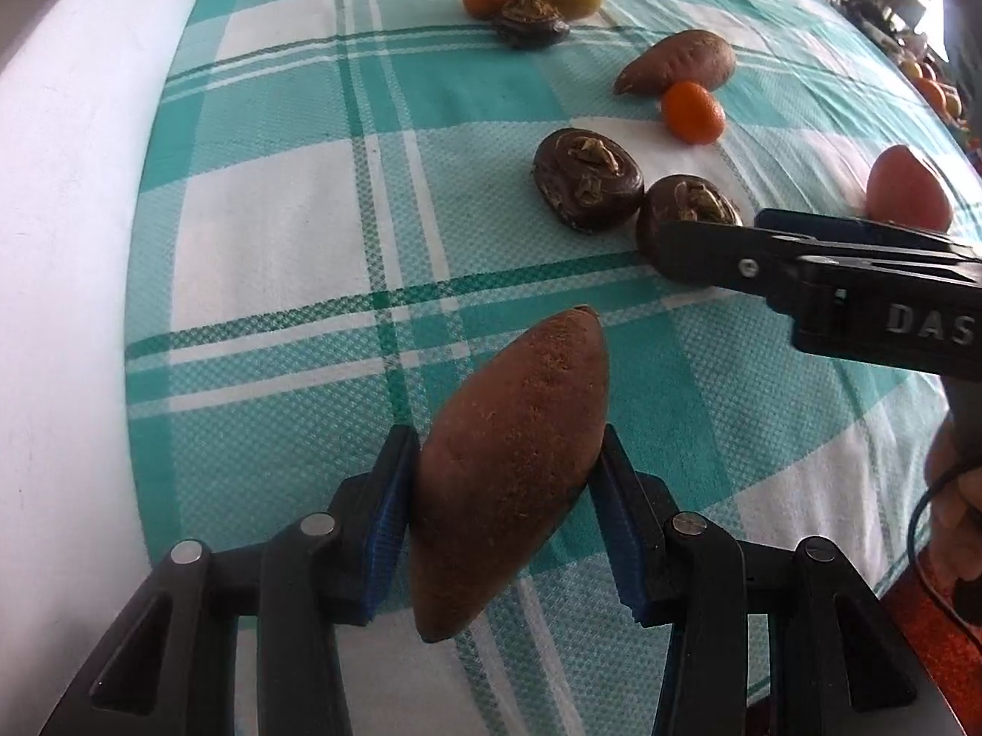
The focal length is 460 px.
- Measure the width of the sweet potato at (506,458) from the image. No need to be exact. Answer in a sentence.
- The width across the sweet potato at (506,458) works out to 3 cm.
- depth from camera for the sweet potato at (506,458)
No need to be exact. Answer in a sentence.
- From the viewpoint of this photo, the sweet potato at (506,458) is 9 cm away.
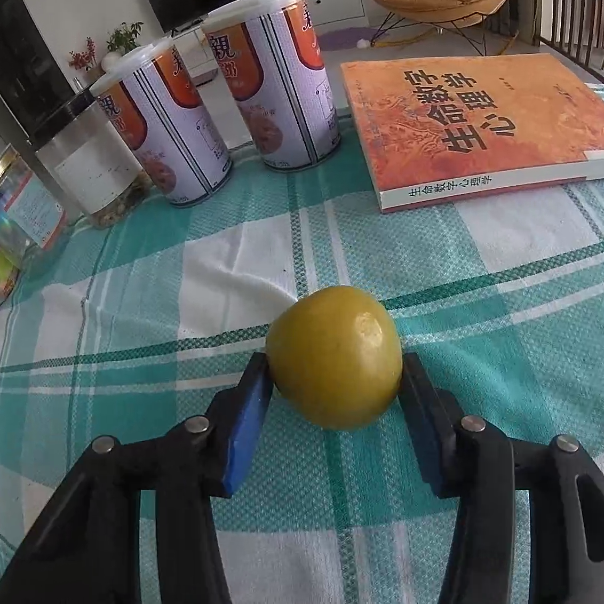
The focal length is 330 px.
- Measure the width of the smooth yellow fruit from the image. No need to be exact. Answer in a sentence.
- The width across the smooth yellow fruit works out to 4 cm.
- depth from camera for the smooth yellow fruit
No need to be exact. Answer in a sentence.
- From the viewpoint of this photo, the smooth yellow fruit is 10 cm away.
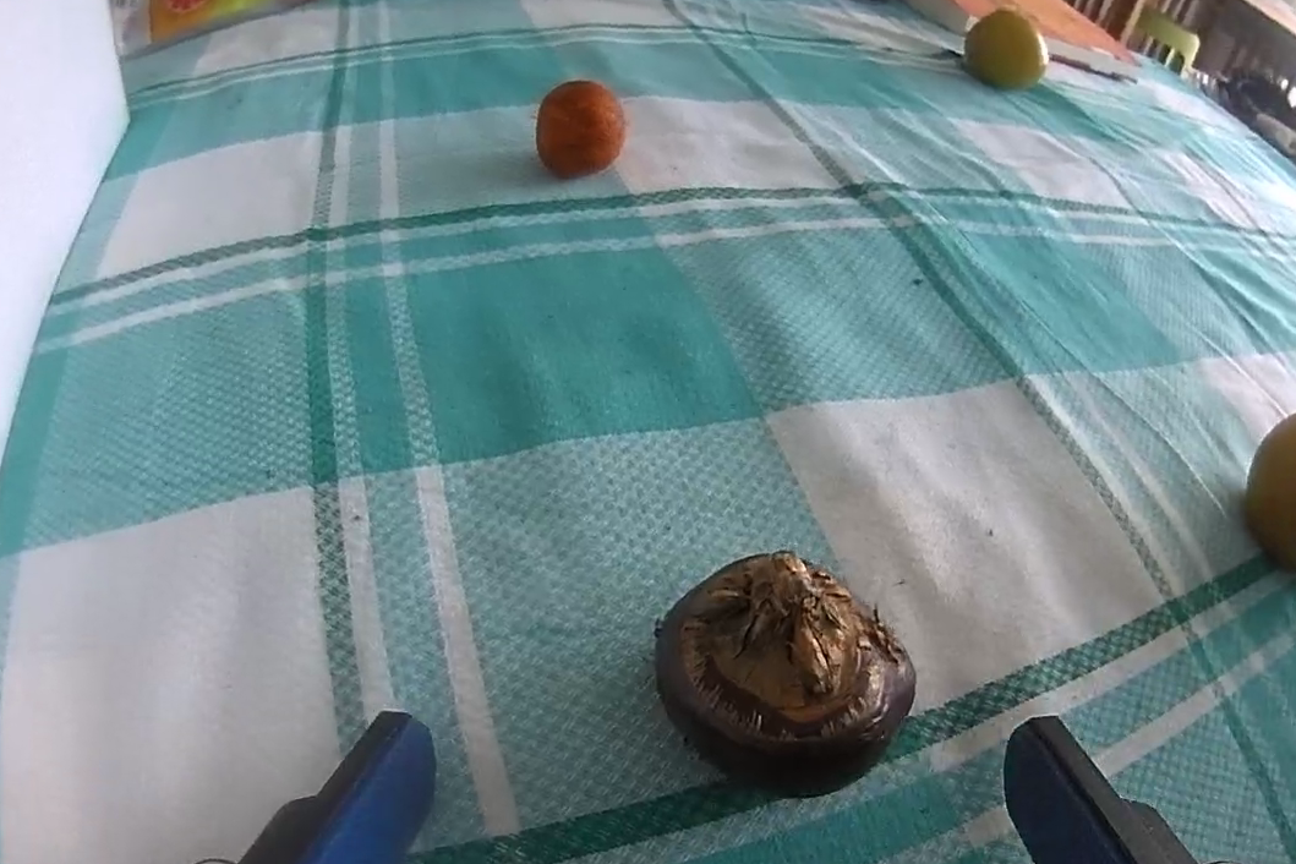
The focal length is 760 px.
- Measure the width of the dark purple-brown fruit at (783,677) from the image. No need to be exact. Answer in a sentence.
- The width across the dark purple-brown fruit at (783,677) works out to 4 cm.
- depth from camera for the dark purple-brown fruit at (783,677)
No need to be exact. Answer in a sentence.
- From the viewpoint of this photo, the dark purple-brown fruit at (783,677) is 11 cm away.
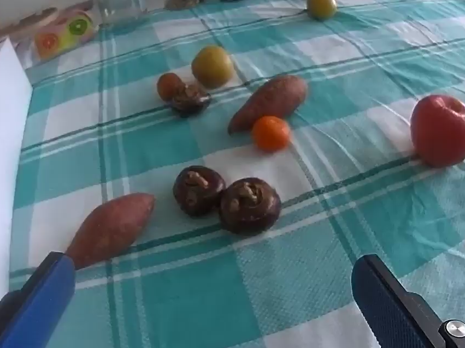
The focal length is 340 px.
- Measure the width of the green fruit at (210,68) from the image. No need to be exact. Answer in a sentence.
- The width across the green fruit at (210,68) works out to 5 cm.
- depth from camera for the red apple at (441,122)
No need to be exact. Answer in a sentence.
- From the viewpoint of this photo, the red apple at (441,122) is 24 cm away.
